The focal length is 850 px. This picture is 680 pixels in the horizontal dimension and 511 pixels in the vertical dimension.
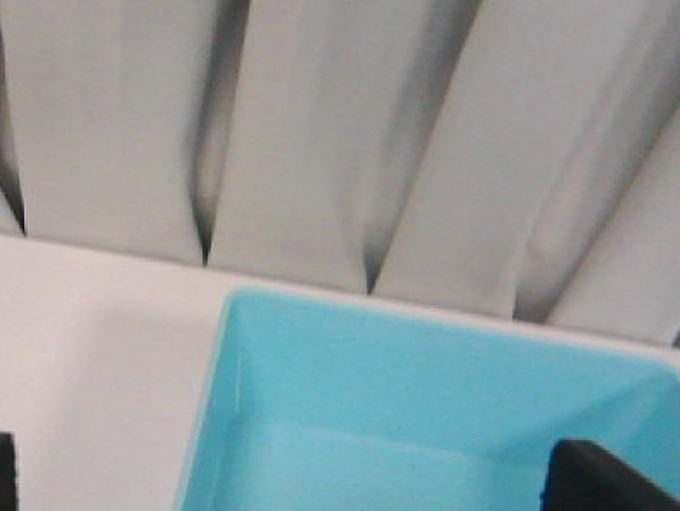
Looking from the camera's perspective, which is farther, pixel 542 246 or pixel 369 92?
pixel 542 246

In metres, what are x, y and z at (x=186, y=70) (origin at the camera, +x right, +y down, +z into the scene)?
(-0.085, -0.101, 0.468)

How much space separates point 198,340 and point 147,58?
18.2 cm

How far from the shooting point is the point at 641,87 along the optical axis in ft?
1.585

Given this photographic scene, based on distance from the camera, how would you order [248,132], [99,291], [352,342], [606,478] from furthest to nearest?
1. [99,291]
2. [248,132]
3. [352,342]
4. [606,478]

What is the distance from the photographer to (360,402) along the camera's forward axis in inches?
18.97

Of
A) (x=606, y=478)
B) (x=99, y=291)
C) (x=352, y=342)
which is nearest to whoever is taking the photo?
(x=606, y=478)

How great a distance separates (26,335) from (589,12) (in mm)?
367

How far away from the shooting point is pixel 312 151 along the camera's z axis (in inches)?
19.68

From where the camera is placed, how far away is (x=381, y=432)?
49.6 centimetres

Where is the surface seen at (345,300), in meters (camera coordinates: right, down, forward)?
(0.004, 0.031, 0.591)

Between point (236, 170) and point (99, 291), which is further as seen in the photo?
point (99, 291)

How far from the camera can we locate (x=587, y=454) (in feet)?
0.358

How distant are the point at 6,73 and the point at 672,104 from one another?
370 millimetres

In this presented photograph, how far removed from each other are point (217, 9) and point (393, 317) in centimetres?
18.6

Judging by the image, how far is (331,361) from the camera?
0.461m

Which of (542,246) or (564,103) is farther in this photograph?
(542,246)

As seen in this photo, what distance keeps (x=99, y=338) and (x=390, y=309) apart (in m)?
0.198

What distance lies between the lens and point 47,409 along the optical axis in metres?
0.483

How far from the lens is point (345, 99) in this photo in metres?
0.477

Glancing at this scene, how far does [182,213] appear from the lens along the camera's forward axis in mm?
551

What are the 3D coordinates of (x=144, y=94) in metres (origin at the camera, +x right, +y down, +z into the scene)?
(-0.109, -0.090, 0.474)

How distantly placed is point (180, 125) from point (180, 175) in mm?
40
